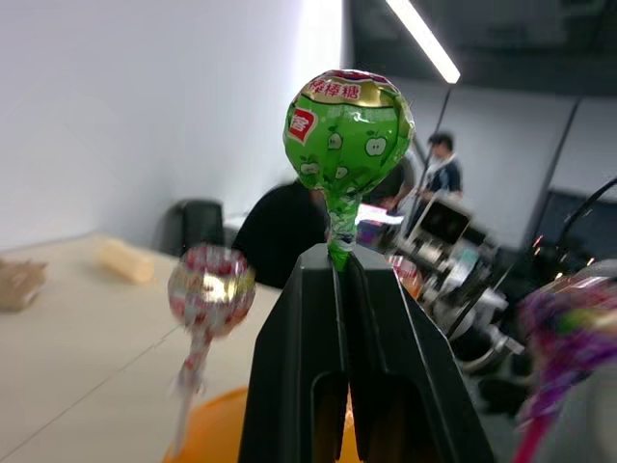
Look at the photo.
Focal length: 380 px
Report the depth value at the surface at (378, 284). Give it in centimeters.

Somewhere near 7.4 centimeters.

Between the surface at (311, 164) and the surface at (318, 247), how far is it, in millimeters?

20 millimeters or so.

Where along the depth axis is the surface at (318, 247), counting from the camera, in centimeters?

Approximately 9.4 centimeters.

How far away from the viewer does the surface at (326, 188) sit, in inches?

I'd say 3.6 inches.

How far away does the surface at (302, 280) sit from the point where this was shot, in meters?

0.074 meters.

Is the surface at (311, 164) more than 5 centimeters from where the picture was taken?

Yep.

